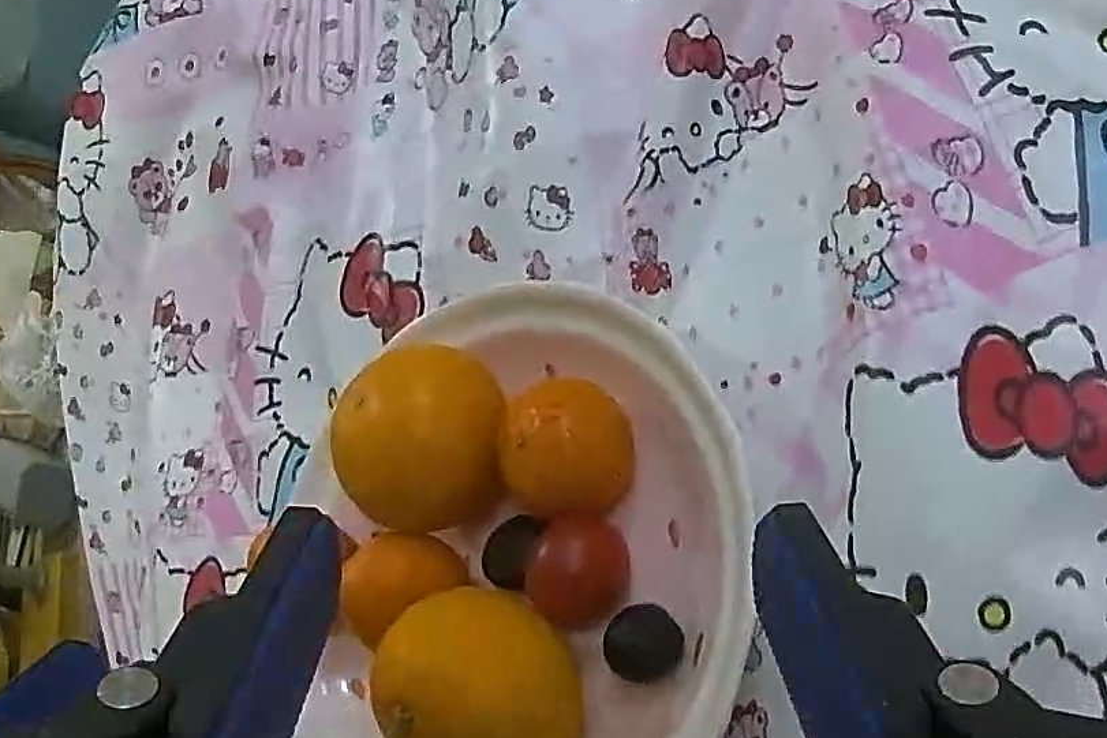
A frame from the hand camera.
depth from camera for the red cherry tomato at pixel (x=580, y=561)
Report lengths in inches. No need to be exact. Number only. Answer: 9
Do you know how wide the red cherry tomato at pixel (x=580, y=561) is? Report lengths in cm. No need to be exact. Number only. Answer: 3
